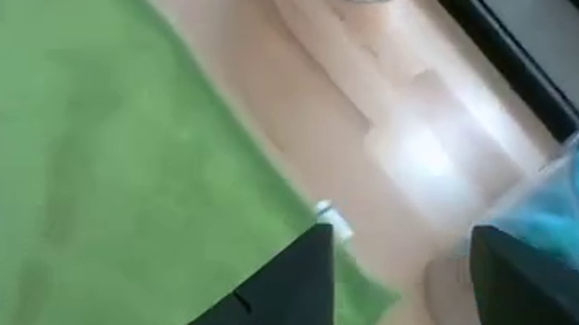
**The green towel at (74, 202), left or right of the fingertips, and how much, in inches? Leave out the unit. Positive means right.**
-4.8

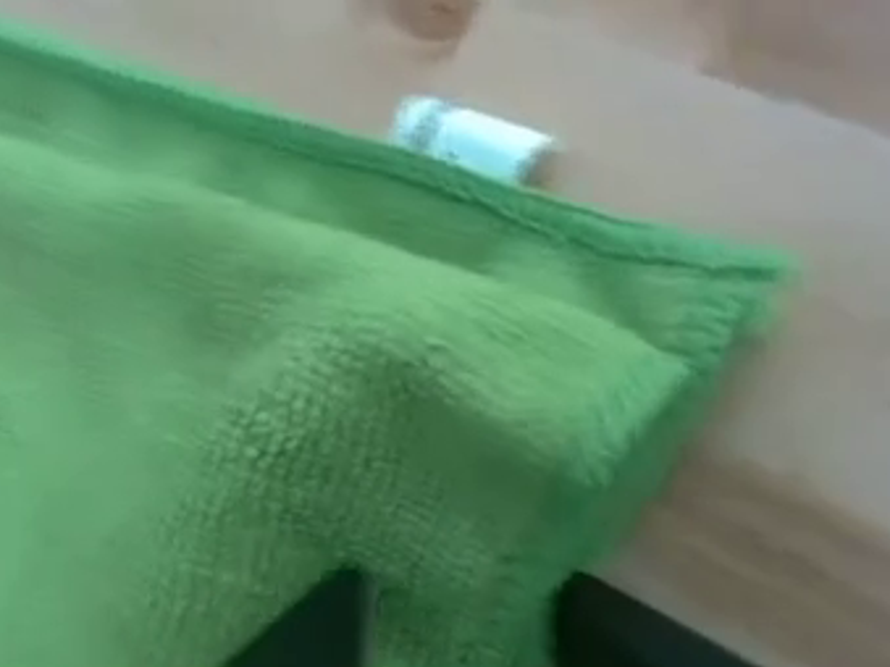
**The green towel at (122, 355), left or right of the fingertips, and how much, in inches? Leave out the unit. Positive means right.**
-2.1

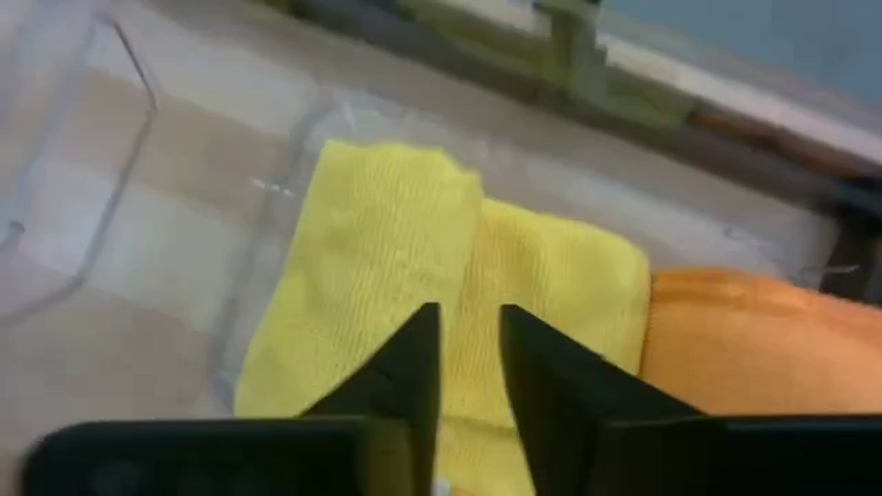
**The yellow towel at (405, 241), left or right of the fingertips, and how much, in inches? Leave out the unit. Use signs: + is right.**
-0.8

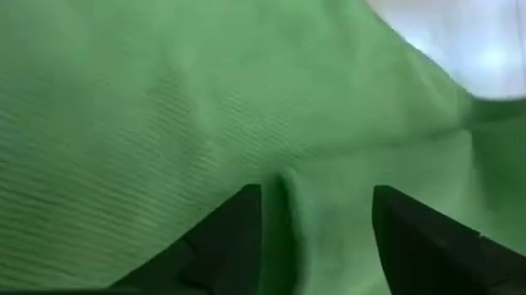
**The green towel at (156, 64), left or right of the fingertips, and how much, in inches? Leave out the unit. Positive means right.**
-2.0

